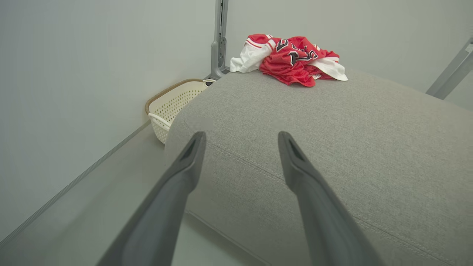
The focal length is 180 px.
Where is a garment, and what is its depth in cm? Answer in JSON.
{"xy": [291, 59], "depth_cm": 36.7}
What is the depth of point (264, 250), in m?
0.314
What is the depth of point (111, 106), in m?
0.491
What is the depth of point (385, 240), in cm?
20.6
